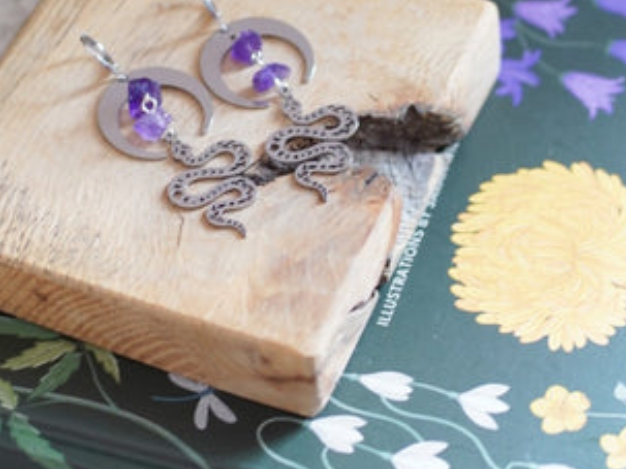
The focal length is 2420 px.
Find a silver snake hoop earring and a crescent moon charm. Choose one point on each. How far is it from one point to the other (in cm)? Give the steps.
Silver snake hoop earring: pixel (162, 139), depth ≈ 55.6 cm
Crescent moon charm: pixel (120, 100), depth ≈ 56.3 cm
Gap in the image plane ≈ 1.3 cm
Depth gap = 56.3 − 55.6 = 0.7 cm
Distance = √(gap in the image plane² + depth gap²) = √(1.3² + 0.7²) = 1.5 cm
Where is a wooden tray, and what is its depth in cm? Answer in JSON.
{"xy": [116, 207], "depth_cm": 54.4}
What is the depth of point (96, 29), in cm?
57.9
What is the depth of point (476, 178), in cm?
57.6
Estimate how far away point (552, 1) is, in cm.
61.3
